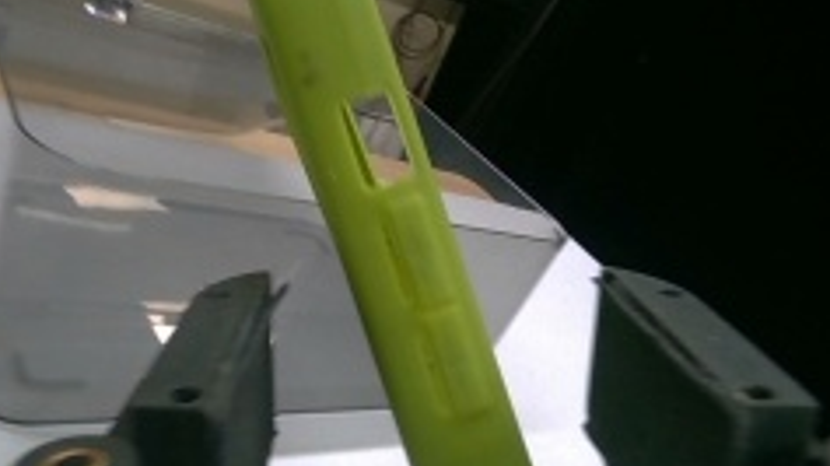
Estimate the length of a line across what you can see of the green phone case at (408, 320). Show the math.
Real span ≈ 1.5 cm
Edge pixels: (369, 334), (475, 297)
Apparent span = √((475 − 369)² + (334 − 297)²) = 112 px
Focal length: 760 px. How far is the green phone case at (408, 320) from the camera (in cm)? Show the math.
Depth = focal length × real span ÷ apparent span = 760 × 1.5 ÷ 112 = 10.2 cm
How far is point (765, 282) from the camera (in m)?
1.26
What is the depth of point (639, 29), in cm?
151.0
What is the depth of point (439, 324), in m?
0.10
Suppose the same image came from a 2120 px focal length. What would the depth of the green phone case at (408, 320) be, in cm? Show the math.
Depth = focal length × real span ÷ apparent span = 2120 × 1.5 ÷ 112 = 28.4 cm
